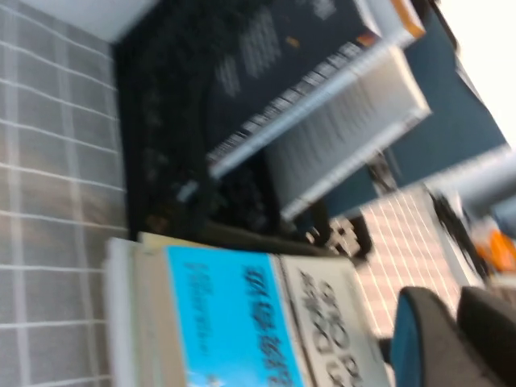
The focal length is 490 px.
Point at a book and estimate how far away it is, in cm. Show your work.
Position in the image: (384, 104)
Edges: (274, 185), (413, 77)
Span in pixels = √((413 - 274)² + (185 - 77)²) = 176 px
True span ≈ 14.4 cm
Depth = focal length · true span / span in pixels = 490 · 14.4 / 176 = 40.1 cm
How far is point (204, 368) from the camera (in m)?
0.30
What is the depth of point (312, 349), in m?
0.40
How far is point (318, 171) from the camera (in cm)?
40.7
